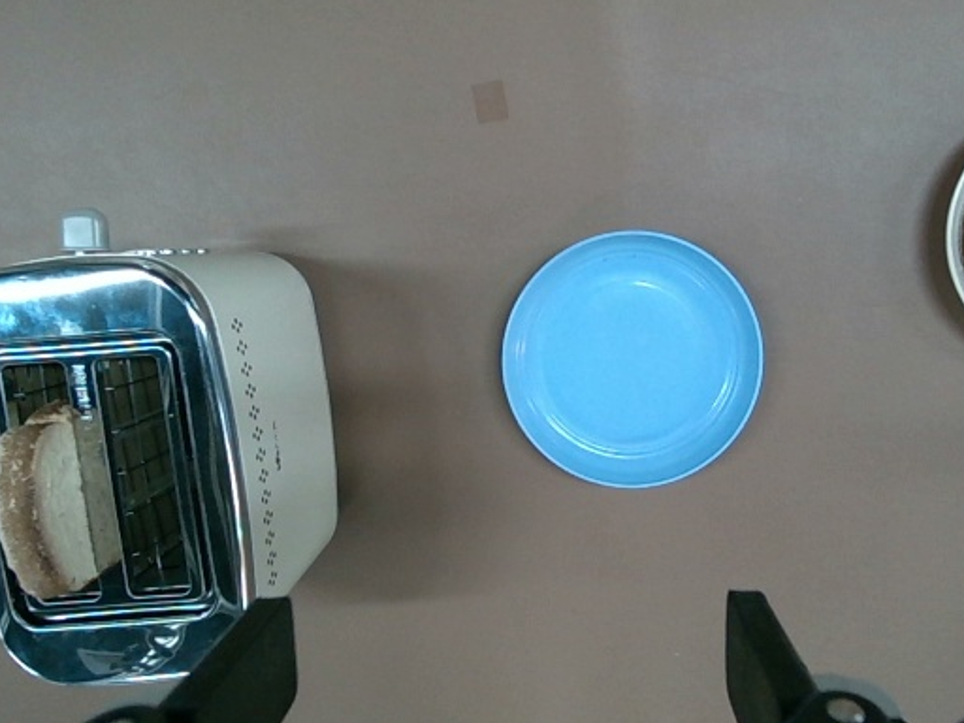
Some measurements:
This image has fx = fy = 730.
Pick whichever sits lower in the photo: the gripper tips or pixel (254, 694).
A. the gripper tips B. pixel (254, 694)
B. pixel (254, 694)
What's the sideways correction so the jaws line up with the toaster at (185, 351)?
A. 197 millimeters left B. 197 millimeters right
A. 197 millimeters left
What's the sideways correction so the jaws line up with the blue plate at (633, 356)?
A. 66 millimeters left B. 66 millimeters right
B. 66 millimeters right
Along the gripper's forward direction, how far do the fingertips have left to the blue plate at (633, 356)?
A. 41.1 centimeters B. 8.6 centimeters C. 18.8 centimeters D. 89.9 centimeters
A. 41.1 centimeters
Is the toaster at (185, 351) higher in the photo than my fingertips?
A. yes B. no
A. yes
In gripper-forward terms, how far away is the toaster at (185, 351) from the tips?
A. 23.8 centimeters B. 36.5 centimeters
A. 23.8 centimeters
